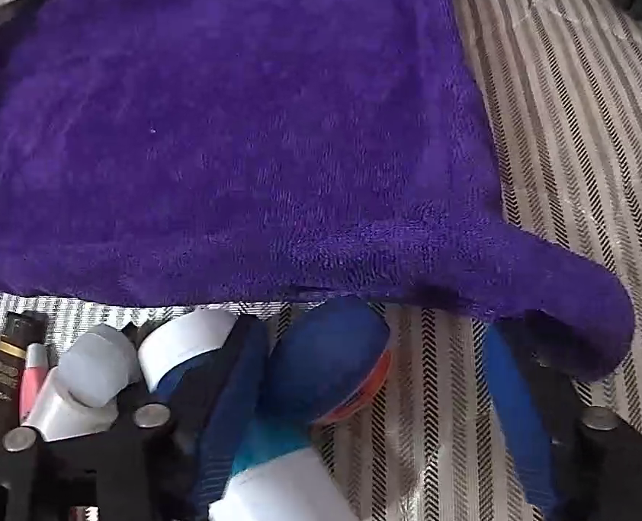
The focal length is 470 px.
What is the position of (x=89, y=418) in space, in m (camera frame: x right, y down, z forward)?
(-0.077, 0.054, 0.136)

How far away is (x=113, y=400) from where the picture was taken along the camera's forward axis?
148mm

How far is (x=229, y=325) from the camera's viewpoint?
0.133 metres

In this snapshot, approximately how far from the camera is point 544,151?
160 millimetres

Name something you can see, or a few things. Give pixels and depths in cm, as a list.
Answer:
- blue-and-white bottle (275,503): 10.4 cm

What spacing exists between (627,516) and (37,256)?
0.184 m

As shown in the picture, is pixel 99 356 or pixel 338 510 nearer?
pixel 338 510

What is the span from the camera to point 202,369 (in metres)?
0.096

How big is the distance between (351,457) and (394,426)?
0.054ft

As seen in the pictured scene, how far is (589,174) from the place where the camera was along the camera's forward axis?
0.151m

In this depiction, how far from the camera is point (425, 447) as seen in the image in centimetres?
13.0

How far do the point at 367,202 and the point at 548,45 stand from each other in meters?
0.118

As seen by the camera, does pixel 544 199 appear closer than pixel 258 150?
Yes

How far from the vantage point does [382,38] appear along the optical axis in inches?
7.77

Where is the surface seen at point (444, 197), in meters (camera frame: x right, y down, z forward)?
(0.033, -0.017, 0.121)

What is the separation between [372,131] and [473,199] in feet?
0.239

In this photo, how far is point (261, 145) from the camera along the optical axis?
0.188 metres

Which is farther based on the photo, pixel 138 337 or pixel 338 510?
pixel 138 337
